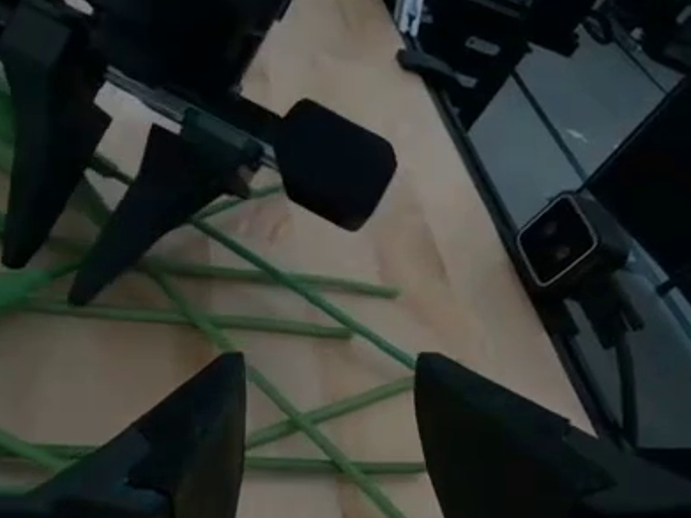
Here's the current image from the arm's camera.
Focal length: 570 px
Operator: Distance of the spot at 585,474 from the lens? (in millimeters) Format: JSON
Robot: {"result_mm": 64}
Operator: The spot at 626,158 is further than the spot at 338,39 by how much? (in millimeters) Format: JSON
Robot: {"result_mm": 2154}
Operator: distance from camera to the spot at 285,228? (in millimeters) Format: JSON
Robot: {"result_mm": 301}
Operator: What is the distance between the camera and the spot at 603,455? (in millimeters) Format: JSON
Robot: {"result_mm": 70}
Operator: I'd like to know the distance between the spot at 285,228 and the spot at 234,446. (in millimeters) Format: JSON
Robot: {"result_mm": 218}
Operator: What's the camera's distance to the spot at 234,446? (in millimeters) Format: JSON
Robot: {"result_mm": 88}
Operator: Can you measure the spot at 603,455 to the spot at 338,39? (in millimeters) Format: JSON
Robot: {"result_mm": 472}
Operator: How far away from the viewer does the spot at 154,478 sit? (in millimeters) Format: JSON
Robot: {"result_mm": 58}
